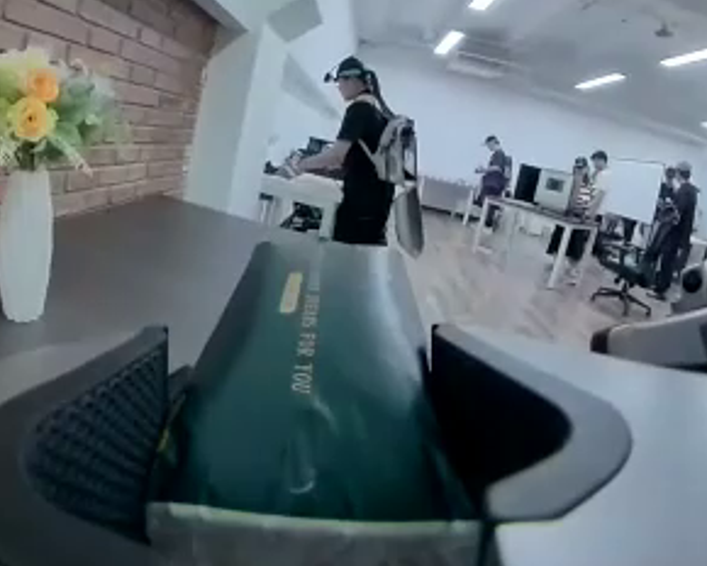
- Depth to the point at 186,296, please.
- 605 mm
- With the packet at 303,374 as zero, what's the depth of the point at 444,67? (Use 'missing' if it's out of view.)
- 4482 mm
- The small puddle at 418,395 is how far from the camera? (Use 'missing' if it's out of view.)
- missing
